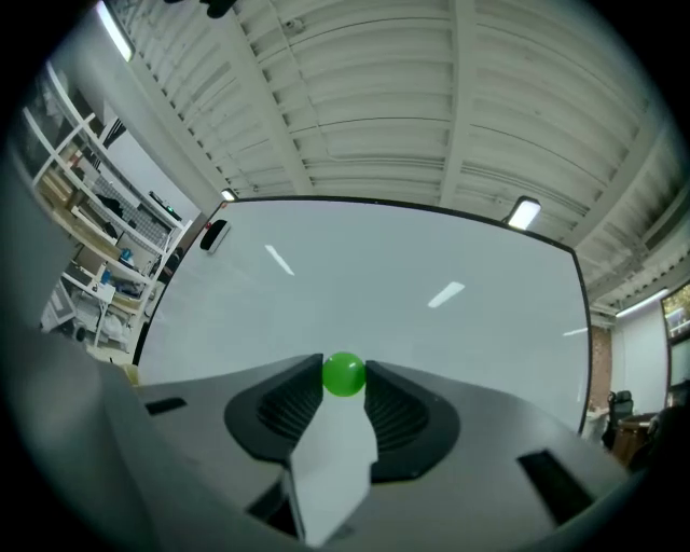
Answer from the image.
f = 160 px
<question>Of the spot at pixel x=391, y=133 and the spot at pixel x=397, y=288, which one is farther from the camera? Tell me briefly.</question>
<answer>I think the spot at pixel x=391, y=133.</answer>
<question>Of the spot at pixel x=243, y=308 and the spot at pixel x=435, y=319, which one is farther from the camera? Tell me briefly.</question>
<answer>I think the spot at pixel x=243, y=308.</answer>
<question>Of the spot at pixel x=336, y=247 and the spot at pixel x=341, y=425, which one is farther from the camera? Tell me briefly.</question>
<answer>I think the spot at pixel x=336, y=247.</answer>
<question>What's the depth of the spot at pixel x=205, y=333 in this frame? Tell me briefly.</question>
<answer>It's about 29.3 cm away.</answer>
